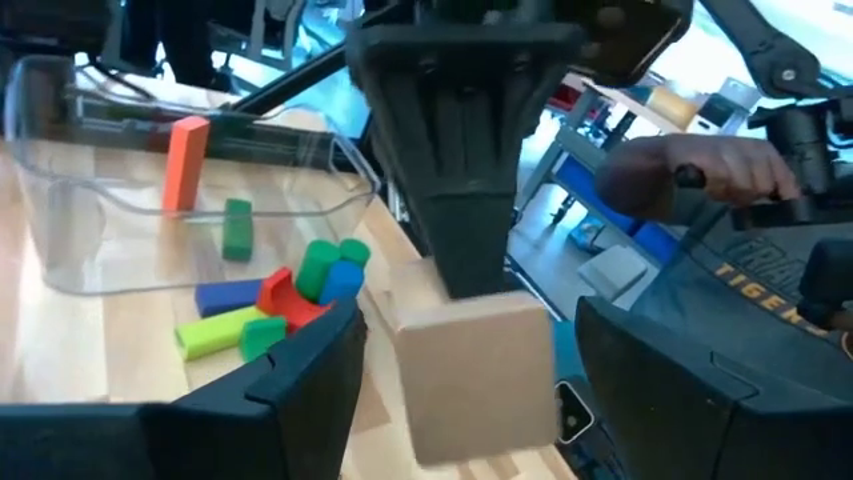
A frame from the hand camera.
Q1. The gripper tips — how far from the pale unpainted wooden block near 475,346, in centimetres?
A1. 2.8 cm.

